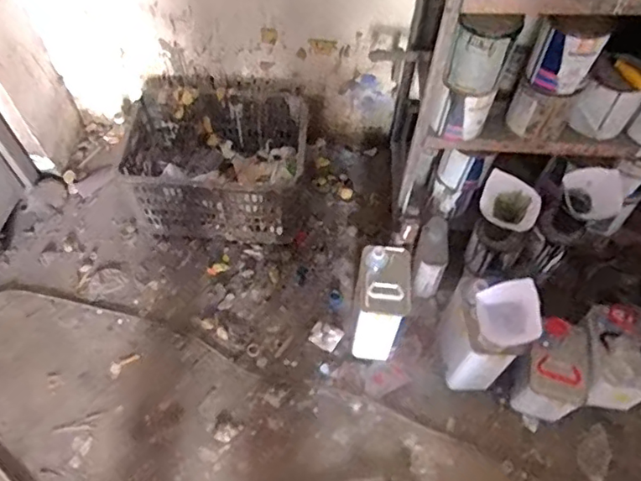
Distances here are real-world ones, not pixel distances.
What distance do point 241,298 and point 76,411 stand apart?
50.3 cm

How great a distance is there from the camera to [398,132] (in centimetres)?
162.6

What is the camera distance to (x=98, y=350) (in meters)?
1.383

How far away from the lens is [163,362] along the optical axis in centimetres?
136.8

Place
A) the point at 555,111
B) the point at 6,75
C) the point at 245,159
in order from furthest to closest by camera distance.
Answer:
the point at 245,159 > the point at 6,75 > the point at 555,111

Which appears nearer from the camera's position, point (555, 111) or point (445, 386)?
point (555, 111)

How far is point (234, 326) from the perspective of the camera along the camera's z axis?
56.62 inches

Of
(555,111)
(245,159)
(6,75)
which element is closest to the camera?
(555,111)

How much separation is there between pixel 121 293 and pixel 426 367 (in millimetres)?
832

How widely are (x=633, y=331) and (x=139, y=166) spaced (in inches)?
49.11

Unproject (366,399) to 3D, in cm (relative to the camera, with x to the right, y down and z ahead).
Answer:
(10.0, 38.1, 136.8)

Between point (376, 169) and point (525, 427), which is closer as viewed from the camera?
point (525, 427)

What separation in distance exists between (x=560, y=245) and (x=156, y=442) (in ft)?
3.416

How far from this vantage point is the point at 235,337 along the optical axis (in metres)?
1.420

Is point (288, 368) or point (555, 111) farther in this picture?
point (288, 368)

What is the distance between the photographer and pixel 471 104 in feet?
3.564

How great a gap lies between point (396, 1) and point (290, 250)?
708 millimetres

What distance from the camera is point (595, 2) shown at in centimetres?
88.0

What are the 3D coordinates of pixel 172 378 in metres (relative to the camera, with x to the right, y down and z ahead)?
(-0.377, 0.346, 1.348)

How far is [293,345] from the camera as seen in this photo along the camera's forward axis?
1.424m

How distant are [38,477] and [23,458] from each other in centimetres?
6.8

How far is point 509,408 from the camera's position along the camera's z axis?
139.9 cm

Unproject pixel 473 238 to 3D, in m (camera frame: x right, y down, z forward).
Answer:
(0.357, -0.008, 1.369)
